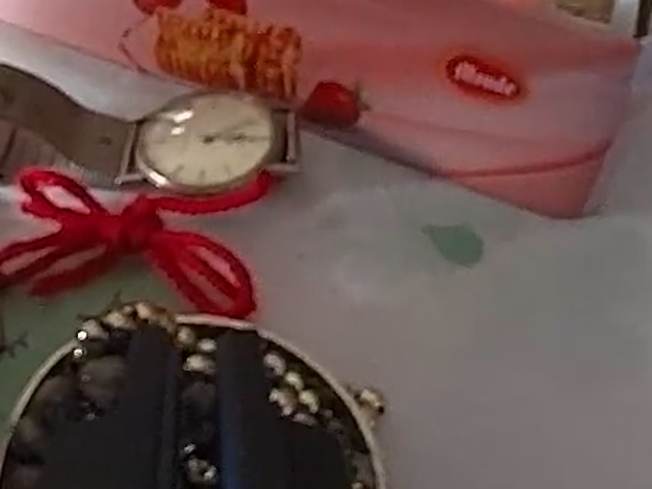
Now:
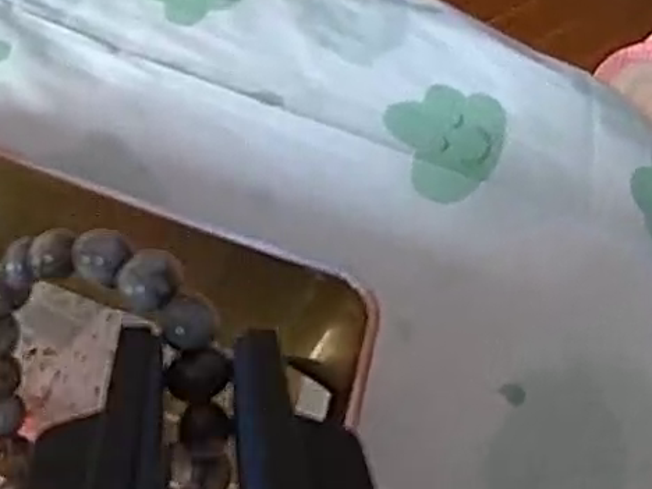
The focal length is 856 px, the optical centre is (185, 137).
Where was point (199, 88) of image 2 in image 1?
out of view
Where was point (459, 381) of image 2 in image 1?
out of view
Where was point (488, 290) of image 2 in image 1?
out of view
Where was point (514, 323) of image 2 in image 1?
out of view
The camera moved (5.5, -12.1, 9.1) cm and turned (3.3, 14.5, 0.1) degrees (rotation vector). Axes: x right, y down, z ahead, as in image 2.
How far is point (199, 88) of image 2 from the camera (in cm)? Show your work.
Same point in image 1: out of view, so can't triangulate
Depth ≈ 29.8 cm
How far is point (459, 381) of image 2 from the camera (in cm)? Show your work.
Same point in image 1: out of view, so can't triangulate
Depth ≈ 22.1 cm
